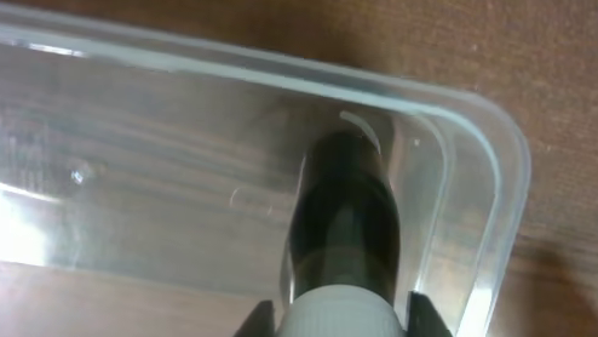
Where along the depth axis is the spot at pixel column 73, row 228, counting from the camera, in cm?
Roughly 20.9 centimeters
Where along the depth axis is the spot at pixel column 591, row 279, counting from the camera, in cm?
Roughly 19.5 centimeters
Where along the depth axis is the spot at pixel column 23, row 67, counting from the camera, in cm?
Roughly 19.0 centimeters
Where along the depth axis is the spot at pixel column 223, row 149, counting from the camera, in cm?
Roughly 19.3 centimeters
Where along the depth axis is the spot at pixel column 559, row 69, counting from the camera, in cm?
Roughly 17.4 centimeters
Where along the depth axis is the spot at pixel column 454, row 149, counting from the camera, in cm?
Roughly 18.6 centimeters
